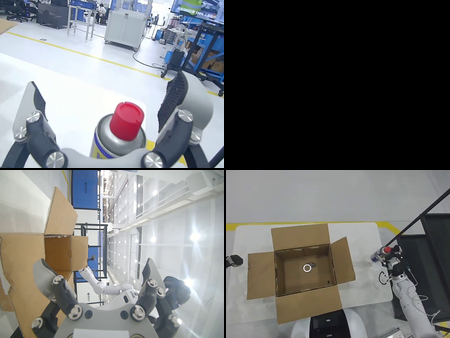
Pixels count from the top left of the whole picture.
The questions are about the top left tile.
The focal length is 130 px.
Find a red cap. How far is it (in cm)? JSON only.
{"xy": [127, 119], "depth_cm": 13.6}
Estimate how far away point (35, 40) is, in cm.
263.8
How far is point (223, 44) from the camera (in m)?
2.35
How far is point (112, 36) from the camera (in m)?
3.27
